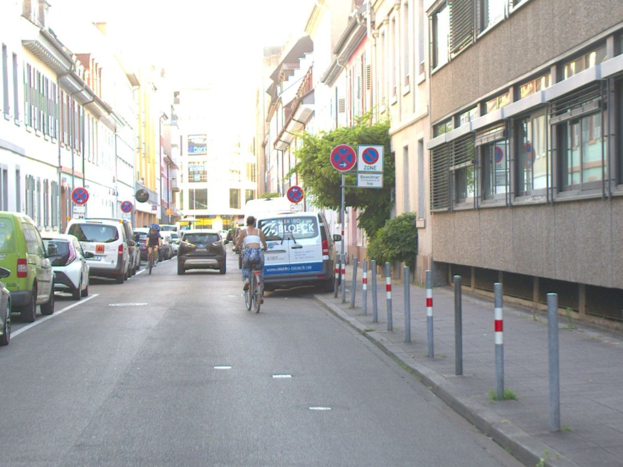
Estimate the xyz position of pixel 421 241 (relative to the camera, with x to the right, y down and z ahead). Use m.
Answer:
(2.68, 0.19, 39.89)

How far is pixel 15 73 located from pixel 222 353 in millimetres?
31408

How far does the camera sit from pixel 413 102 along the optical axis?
43929 millimetres

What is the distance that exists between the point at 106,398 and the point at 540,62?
12319mm

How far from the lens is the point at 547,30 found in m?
24.6

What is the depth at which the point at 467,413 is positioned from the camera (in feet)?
45.8

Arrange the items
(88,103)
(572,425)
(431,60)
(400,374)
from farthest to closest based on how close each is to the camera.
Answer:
1. (88,103)
2. (431,60)
3. (400,374)
4. (572,425)

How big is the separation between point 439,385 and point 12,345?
768cm

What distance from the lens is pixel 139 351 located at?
20548 millimetres

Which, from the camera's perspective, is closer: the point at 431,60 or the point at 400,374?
the point at 400,374

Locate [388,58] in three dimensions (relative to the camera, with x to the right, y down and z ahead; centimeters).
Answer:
(237, -537, 5027)

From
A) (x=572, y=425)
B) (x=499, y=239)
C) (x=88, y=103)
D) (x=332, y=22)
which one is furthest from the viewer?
(x=332, y=22)

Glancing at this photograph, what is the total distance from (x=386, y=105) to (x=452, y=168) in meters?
14.3

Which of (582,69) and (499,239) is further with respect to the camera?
(499,239)

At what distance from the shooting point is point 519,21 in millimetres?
26630

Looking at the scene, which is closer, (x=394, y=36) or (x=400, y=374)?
(x=400, y=374)

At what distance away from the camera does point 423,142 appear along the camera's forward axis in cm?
4181

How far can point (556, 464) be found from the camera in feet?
33.6

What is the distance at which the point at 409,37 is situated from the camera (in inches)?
1810

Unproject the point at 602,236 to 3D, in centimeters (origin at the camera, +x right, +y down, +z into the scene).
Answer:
(373, 4, 2094)

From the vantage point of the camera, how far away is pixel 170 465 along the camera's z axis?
10745 mm

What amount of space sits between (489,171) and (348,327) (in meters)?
5.65

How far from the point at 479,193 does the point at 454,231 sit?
320 centimetres
